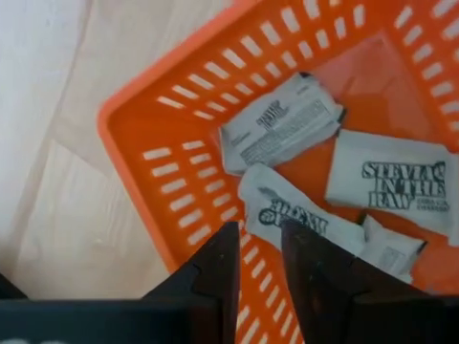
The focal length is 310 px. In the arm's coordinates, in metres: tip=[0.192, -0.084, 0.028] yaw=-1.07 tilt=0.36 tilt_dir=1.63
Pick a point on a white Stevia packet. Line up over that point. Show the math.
White Stevia packet: pixel (395, 176)
Spot straight below the gripper: (271, 208)
Offset right in the image ≈ 0.047 m
Offset up in the image ≈ 0.015 m
Image right, in the arm's axes = (cos(yaw), sin(yaw)) = (cos(-1.07), sin(-1.07)) = (0.480, -0.877)
Image up, in the arm's axes = (-sin(yaw), cos(yaw)) = (0.877, 0.480)
Move = offset right × image right + offset up × image up = 0.047 × (0.480, -0.877) + 0.015 × (0.877, 0.480) = (0.036, -0.034) m
Goal = tip + move = (0.192, -0.084) + (0.036, -0.034) = (0.228, -0.118) m
Distance to move = √(0.036² + (-0.034)²) = 0.050 m
Already lined up (within 0.02 m)? 0.050 ≥ 0.02, so no
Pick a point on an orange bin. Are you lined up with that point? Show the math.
Orange bin: pixel (421, 61)
Spot straight below the gripper: (271, 208)
Offset right in the image ≈ 0.051 m
Offset up in the image ≈ 0.059 m
Image right, in the arm's axes = (cos(yaw), sin(yaw)) = (cos(-1.07), sin(-1.07)) = (0.480, -0.877)
Image up, in the arm's axes = (-sin(yaw), cos(yaw)) = (0.877, 0.480)
Move = offset right × image right + offset up × image up = 0.051 × (0.480, -0.877) + 0.059 × (0.877, 0.480) = (0.076, -0.016) m
Goal = tip + move = (0.192, -0.084) + (0.076, -0.016) = (0.268, -0.100) m
Distance to move = √(0.076² + (-0.016)²) = 0.078 m
Lined up (within 0.02 m)? 0.078 ≥ 0.02, so no
